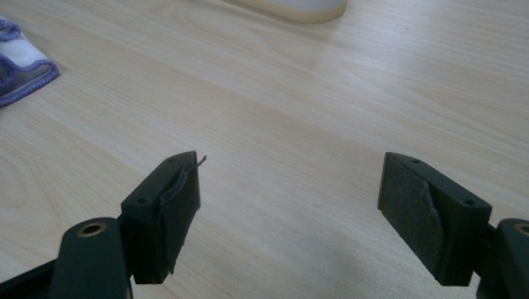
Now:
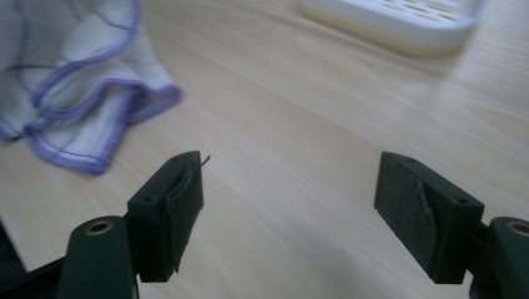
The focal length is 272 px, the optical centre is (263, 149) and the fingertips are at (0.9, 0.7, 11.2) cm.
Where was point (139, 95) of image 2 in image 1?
[4, 73]
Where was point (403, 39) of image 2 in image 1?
[287, 6]
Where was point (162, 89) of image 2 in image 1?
[33, 65]
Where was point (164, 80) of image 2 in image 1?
[33, 56]
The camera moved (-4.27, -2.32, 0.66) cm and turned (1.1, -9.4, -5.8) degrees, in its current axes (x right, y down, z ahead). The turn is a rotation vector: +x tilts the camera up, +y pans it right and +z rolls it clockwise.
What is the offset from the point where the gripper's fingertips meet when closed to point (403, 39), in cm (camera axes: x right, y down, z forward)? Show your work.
Same point in image 1: (287, 6)
Lens distortion: small
Without the rotation = (287, 6) rotated by (-1.1, 9.4, 5.8) degrees = (347, 14)
Disparity in x = 347 − 403 = -56 px
Pixels from centre = 347 − 263 = 84 px
Depth = (focal length × move right − pixels from centre × move ahead) / disparity = (272 × (-4.27) − 84 × 0.66) / (-56) = (-1161.44 − 55.44) / (-56) = -1216.88 / (-56) = 21.7 cm
Right of the camera = (x − centre x) × depth / focal length = (403 − 263) × 21.7 / 272 = 11.2 cm
Down from the camera = (y − centre y) × depth / focal length = (39 − 149) × 21.7 / 272 = -8.8 cm
Offset = (right, down, depth) − fingertips = (11.2, -8.8, 21.7) − (0.9, 0.7, 11.2) = (10.3, -9.5, 10.5) cm
Between the fingers? no
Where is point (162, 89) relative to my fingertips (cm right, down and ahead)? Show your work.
Same point in image 1: (33, 65)
Lens distortion: small
Without the rotation = (33, 65) rotated by (-1.1, 9.4, 5.8) degrees = (110, 61)
Disparity in x = 110 − 162 = -52 px
Pixels from centre = 110 − 263 = -153 px
Depth = (focal length × move right − pixels from centre × move ahead) / disparity = (272 × (-4.27) − (-153) × 0.66) / (-52) = (-1161.44 − (-100.98)) / (-52) = -1060.46 / (-52) = 20.4 cm
Right of the camera = (x − centre x) × depth / focal length = (162 − 263) × 20.4 / 272 = -7.6 cm
Down from the camera = (y − centre y) × depth / focal length = (89 − 149) × 20.4 / 272 = -4.5 cm
Offset = (right, down, depth) − fingertips = (-7.6, -4.5, 20.4) − (0.9, 0.7, 11.2) = (-8.5, -5.2, 9.2) cm
Between the fingers? no
